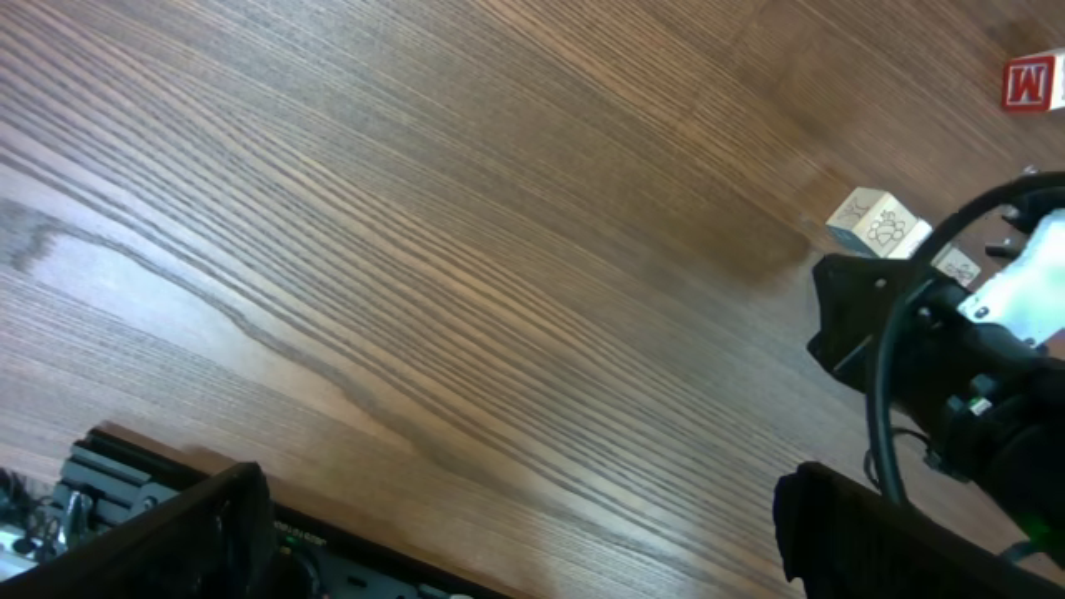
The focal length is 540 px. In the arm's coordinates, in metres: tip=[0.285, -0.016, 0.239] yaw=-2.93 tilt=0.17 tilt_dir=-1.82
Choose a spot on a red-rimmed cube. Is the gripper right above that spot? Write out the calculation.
Red-rimmed cube: at (1034, 94)
Spot straight below the gripper: (500, 235)
Gap right in the image ≈ 0.313 m
Gap up in the image ≈ 0.086 m
Image right, in the arm's axes = (cos(yaw), sin(yaw)) = (cos(-2.93), sin(-2.93)) = (-0.978, -0.210)
Image up, in the arm's axes = (-sin(yaw), cos(yaw)) = (0.210, -0.978)
Move = gap right × image right + gap up × image up = 0.313 × (-0.978, -0.210) + 0.086 × (0.210, -0.978) = (-0.288, -0.150) m
New position = tip + move = (0.285, -0.016) + (-0.288, -0.150) = (-0.003, -0.166) m
Distance to move = √((-0.288)² + (-0.150)²) = 0.325 m
Lined up (within 0.02 m)? 0.325 ≥ 0.02, so no
